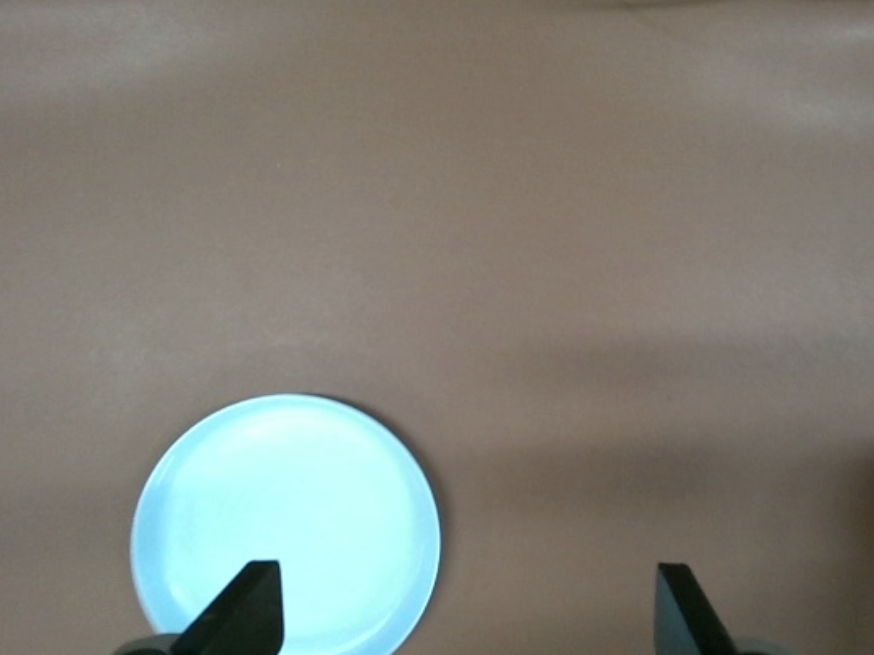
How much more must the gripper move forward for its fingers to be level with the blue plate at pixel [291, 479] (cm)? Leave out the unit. 23.1
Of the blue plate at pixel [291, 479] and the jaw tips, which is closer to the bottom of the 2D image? the jaw tips
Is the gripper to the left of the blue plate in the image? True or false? false
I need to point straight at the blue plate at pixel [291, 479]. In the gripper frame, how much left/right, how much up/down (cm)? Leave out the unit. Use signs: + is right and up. [-12.7, -3.3]
